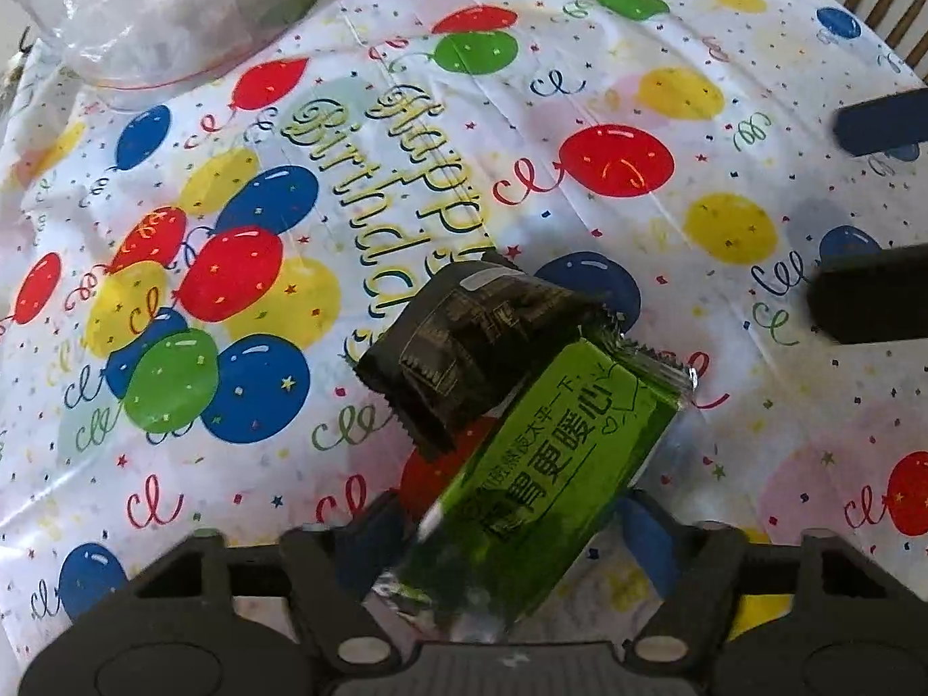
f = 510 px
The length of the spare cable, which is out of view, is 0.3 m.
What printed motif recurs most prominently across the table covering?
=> Colourful balloons with curly ribbons
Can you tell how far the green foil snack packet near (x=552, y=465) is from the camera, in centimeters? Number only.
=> 14.5
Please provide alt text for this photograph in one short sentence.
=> A robotic gripper is positioned over two wrapped packets on a festive tablecloth.
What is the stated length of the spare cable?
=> 0.3 m
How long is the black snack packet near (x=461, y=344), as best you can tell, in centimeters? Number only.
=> 6.0
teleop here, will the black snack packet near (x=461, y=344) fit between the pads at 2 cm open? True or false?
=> false
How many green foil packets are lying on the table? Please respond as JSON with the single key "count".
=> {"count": 1}
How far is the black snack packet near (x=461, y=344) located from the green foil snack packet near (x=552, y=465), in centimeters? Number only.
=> 4.4
